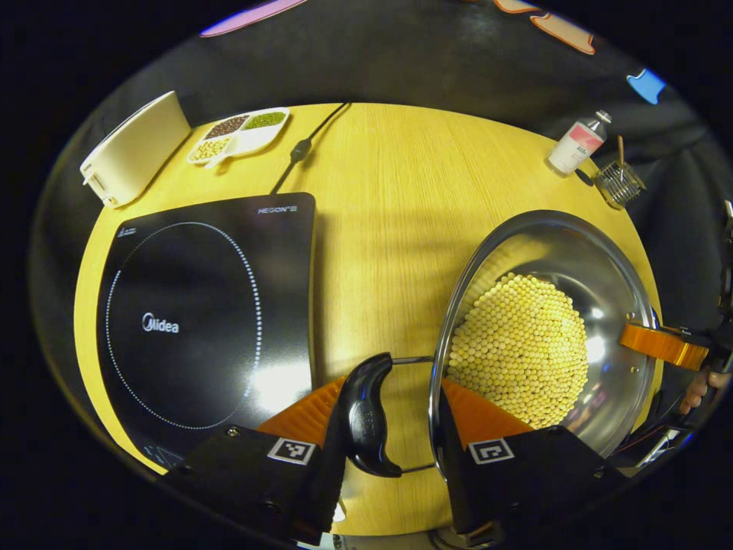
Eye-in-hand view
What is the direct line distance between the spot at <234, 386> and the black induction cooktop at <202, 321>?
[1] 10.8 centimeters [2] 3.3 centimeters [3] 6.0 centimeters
3
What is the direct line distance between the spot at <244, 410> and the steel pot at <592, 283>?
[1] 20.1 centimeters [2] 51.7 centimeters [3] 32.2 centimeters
3
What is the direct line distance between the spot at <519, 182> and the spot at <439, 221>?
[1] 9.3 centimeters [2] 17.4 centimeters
2
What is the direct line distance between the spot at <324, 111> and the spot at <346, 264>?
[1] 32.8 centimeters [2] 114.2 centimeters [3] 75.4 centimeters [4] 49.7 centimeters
1
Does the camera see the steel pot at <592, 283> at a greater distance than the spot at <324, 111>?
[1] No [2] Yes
1
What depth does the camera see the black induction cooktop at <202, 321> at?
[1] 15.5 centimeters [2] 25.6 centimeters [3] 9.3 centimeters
1
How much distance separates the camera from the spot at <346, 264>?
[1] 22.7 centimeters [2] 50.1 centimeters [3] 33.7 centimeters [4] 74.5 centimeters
1
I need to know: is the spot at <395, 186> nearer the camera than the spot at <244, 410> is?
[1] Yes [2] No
2
